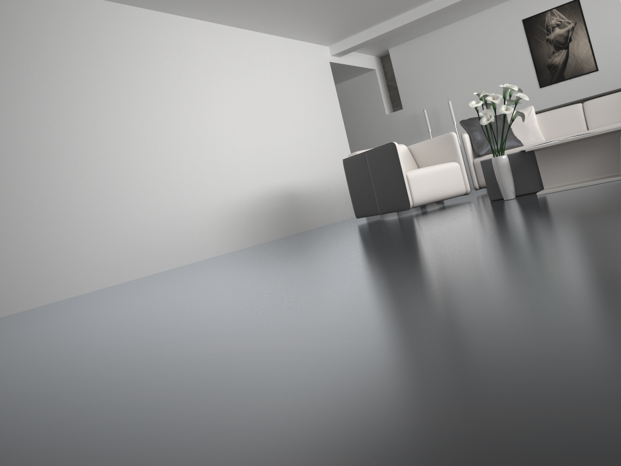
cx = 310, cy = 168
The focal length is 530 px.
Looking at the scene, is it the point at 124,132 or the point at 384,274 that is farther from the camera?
the point at 124,132

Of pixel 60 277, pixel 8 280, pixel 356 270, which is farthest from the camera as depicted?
pixel 60 277

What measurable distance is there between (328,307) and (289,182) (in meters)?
5.07

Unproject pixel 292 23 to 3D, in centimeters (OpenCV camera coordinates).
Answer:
(-22, -178, 655)

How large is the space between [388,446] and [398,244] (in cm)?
196

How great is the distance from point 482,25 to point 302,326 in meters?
7.53

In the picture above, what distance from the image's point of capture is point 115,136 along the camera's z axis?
462 cm

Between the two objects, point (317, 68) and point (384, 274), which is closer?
point (384, 274)

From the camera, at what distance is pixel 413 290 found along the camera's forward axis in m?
1.30

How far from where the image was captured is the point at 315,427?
62 cm

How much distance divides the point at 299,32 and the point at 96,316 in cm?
525

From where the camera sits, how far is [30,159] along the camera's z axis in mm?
3980

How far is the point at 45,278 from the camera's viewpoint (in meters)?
3.87

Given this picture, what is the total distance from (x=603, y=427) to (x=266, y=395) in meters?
0.45

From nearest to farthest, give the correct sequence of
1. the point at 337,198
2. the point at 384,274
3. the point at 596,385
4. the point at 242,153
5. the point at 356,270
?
1. the point at 596,385
2. the point at 384,274
3. the point at 356,270
4. the point at 242,153
5. the point at 337,198

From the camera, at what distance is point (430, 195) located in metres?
4.74

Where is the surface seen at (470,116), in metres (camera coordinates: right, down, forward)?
(2.41, -0.79, 8.03)

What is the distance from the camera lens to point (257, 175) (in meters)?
5.96

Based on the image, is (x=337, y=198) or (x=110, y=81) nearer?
(x=110, y=81)

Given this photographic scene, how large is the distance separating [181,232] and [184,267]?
1.70 feet

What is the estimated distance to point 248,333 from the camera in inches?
48.8

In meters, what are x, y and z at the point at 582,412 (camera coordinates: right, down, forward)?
(0.26, 0.24, 0.52)

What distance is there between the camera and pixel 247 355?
1035 mm
